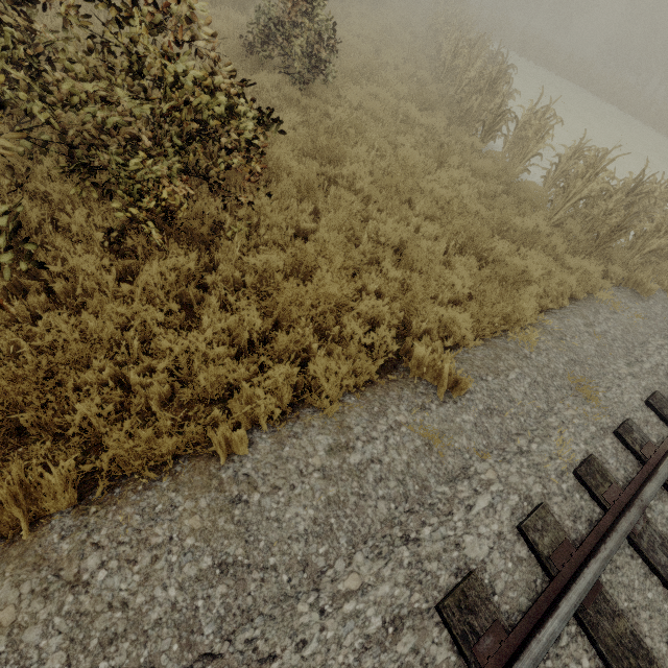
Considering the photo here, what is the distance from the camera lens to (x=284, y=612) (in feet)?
7.12

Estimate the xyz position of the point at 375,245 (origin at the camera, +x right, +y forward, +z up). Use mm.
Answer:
(681, 5516, 1456)

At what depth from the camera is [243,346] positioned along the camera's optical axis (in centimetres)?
375

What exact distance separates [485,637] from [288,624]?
1.34 meters

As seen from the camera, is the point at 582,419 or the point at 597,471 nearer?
the point at 597,471

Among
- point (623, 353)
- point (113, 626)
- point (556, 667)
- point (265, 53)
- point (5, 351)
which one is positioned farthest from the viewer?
point (265, 53)

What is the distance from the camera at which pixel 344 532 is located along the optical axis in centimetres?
258

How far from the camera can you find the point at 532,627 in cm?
236

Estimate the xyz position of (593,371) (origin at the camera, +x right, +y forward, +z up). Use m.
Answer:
(3.70, 4.77, -0.53)

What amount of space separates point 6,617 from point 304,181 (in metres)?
5.66

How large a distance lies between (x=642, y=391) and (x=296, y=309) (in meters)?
4.83

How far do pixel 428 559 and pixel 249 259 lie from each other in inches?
136

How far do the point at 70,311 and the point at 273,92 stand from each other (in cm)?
667

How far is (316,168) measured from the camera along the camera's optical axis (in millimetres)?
6234

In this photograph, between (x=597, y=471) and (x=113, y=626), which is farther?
(x=597, y=471)

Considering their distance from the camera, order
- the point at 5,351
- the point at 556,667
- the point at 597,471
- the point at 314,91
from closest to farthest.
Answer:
the point at 556,667 < the point at 5,351 < the point at 597,471 < the point at 314,91

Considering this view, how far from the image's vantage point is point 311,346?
3859mm

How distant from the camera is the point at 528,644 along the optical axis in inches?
85.7

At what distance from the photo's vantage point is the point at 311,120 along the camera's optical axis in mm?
7359

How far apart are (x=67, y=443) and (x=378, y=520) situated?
2.68 m

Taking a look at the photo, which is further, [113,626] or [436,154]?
[436,154]
